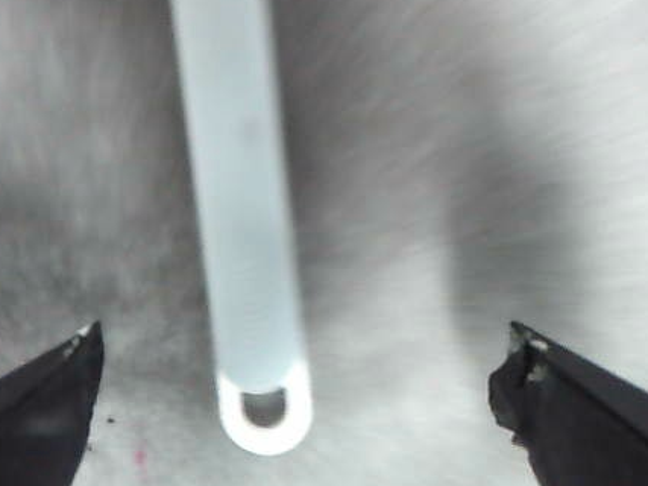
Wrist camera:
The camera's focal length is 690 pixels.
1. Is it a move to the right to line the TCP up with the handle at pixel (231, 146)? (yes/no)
No.
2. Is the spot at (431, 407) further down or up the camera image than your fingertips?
Down.
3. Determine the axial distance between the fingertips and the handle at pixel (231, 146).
Around 3.6 centimetres.
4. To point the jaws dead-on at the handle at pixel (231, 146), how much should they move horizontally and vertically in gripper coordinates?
1.6 centimetres to the left and 3.0 centimetres up.
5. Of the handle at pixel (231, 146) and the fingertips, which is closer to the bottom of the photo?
The fingertips.
